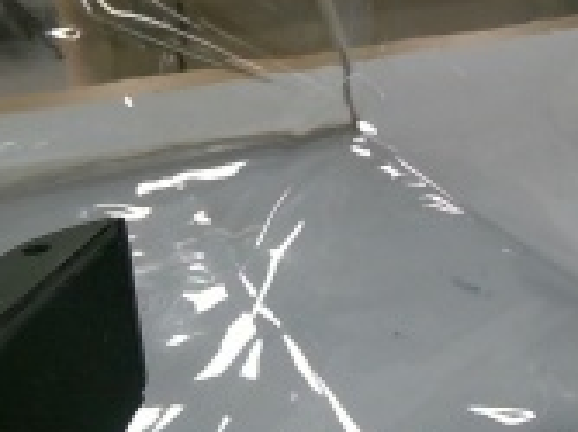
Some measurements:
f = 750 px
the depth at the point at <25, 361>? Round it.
roughly 0.07 m
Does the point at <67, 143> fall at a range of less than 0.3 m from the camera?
no
